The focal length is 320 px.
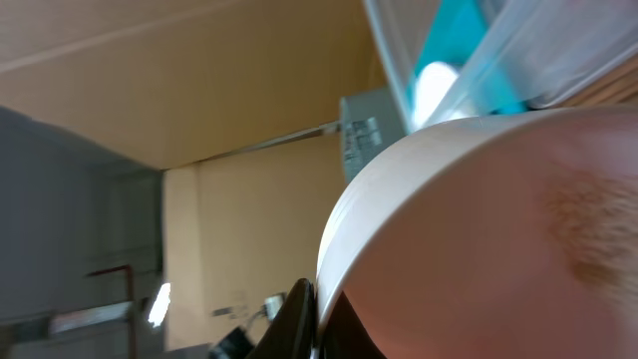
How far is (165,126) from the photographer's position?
87.8 centimetres

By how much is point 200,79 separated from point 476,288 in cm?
73.0

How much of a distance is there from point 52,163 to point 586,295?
3.271 metres

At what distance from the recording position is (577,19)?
199mm

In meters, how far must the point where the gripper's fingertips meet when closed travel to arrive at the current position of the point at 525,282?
0.097

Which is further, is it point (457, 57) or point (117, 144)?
point (117, 144)

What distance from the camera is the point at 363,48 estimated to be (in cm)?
75.6

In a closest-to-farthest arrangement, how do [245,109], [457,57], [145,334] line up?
[457,57]
[245,109]
[145,334]

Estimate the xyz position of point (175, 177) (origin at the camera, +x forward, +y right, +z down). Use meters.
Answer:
(1.289, -0.560, -0.006)

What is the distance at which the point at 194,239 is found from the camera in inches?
48.93

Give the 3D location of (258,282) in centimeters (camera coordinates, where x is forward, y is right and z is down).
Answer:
(120.4, -21.4, 38.9)

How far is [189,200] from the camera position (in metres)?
1.270

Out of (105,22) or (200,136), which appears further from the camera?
(200,136)

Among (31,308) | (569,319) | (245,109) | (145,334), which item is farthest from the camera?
(145,334)

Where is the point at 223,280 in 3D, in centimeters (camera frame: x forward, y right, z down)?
(121.0, -34.6, 38.4)

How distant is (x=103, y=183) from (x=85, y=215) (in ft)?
1.088

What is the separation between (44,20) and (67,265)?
270.5 centimetres

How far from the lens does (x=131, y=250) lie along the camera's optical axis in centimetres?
290.0

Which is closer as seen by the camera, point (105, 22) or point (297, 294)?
point (297, 294)

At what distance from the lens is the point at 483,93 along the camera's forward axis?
30.7cm

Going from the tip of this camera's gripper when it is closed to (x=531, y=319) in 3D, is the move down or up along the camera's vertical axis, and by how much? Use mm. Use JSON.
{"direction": "down", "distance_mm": 23}

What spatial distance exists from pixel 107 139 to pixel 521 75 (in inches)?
37.56

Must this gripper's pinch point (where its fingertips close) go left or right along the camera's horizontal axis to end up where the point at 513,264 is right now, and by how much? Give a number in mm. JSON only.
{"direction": "right", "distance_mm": 83}

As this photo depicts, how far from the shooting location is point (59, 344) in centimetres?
246.4

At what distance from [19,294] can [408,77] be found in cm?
305.1

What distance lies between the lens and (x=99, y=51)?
1.924 feet

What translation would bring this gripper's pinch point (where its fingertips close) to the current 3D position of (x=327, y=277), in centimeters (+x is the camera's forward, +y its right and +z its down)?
(-1.4, 0.3, -1.0)
